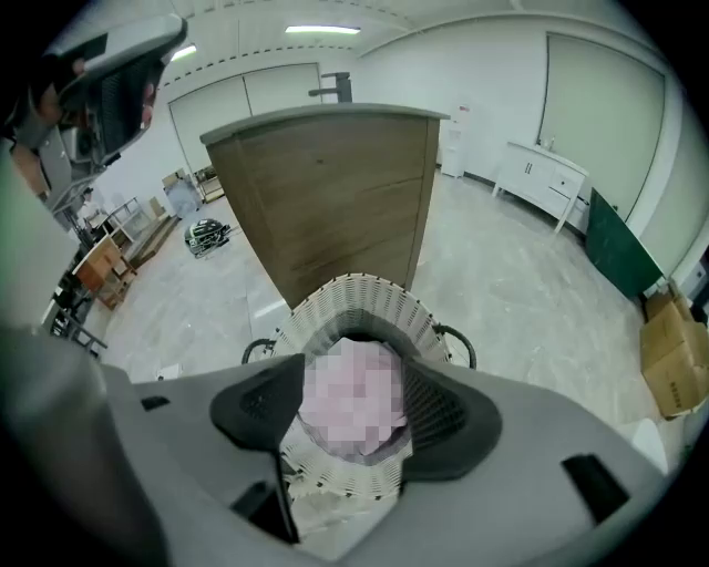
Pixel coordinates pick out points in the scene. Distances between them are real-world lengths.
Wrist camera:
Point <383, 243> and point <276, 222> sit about 11 inches from each other.
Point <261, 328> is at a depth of 32 inches.
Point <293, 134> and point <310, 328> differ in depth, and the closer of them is point <293, 134>.
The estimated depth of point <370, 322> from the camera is 21 inches.
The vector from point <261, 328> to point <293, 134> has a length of 34 inches.
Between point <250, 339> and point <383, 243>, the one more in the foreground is point <383, 243>.
